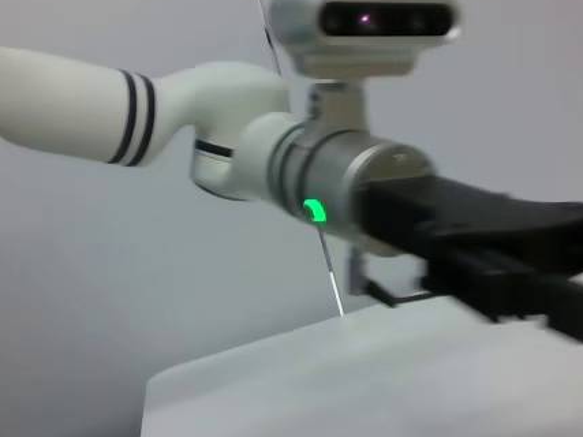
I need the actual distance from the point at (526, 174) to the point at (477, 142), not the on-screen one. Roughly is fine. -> 0.06 m
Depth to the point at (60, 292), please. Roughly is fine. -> 0.84 m
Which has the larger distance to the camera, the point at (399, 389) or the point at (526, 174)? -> the point at (526, 174)
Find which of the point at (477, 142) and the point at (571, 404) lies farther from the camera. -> the point at (477, 142)
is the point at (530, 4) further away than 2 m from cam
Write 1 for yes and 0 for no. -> 0
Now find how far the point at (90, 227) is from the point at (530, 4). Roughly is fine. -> 0.50 m
